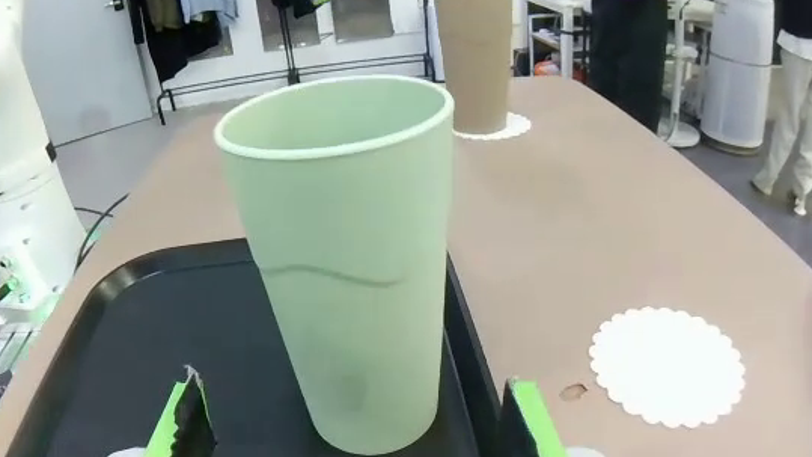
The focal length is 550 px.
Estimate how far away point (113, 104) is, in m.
3.77
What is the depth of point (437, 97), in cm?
19.3
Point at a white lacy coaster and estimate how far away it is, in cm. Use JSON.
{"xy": [665, 364], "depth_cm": 26.6}
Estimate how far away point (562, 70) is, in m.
2.65
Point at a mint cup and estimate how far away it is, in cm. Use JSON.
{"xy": [336, 163], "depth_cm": 15.6}
